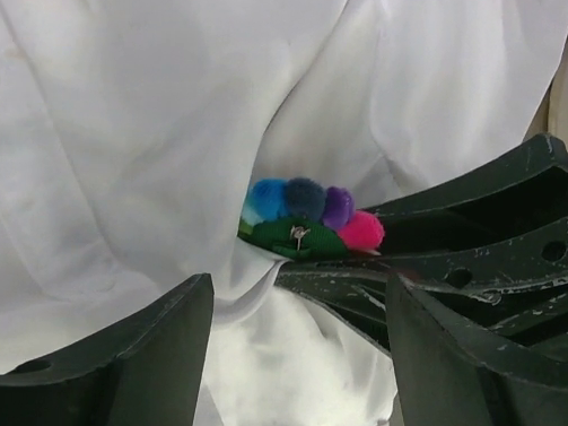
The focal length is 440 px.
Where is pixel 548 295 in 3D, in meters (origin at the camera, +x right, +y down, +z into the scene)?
(0.093, 0.029, 0.151)

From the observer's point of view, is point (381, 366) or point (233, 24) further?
point (381, 366)

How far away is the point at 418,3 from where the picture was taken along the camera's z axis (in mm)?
254

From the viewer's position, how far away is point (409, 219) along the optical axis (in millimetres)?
195

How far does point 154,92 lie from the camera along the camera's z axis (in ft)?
0.565

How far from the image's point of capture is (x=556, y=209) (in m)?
0.173

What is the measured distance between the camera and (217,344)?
7.88 inches

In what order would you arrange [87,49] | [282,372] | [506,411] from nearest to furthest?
[506,411]
[87,49]
[282,372]

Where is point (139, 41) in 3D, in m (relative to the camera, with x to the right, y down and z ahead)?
(-0.054, -0.064, 0.167)

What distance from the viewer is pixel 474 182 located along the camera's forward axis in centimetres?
18.8

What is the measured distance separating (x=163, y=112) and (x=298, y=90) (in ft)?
0.226

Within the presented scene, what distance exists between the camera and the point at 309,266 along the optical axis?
19.2 centimetres

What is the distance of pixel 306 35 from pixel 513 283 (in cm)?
14.2

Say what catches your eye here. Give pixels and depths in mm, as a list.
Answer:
- brooch (306, 218): 178 mm

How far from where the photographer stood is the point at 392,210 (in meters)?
0.198

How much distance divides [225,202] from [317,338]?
9.0 cm

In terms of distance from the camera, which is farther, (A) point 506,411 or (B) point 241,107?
(B) point 241,107

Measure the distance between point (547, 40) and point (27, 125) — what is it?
0.314m
